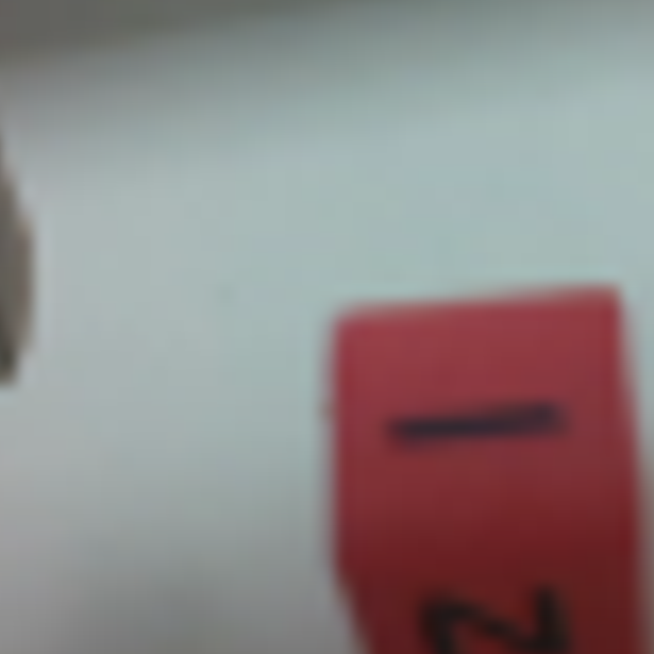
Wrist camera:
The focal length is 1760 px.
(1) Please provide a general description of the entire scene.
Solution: The photo is a blurry view of a pale, greyish-white surface. A red object with dark markings, one of them a short straight line, enters from the lower right. Part of a dark, rounded shape is visible at the left edge.
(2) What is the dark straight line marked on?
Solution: The dark straight line is on the red object.
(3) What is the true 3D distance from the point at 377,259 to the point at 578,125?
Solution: It's about 1.4 inches.
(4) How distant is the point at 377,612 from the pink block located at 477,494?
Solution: Close to 0.8 inches.
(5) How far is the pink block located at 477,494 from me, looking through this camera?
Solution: Depth: 7.4 inches.
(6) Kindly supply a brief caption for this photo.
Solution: Red object with dark markings, pale background
